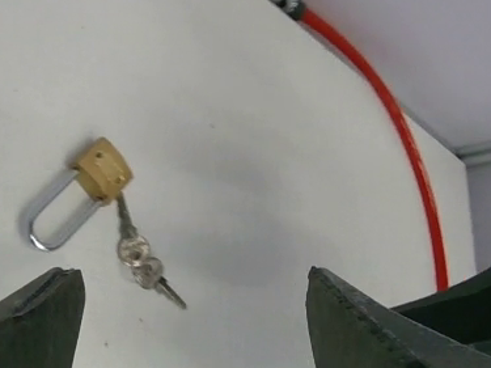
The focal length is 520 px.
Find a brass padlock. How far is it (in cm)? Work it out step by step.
Position in the image: (102, 172)
Edges: (57, 179), (92, 214)
Span in pixels = √((92 − 57)² + (214 − 179)²) = 49 px
Physical span ≈ 2.7 cm
Depth = focal length × physical span ÷ span in pixels = 520 × 2.7 ÷ 49 = 28.7 cm
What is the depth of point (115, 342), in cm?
28.2
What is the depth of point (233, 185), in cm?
37.7
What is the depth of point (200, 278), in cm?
33.7
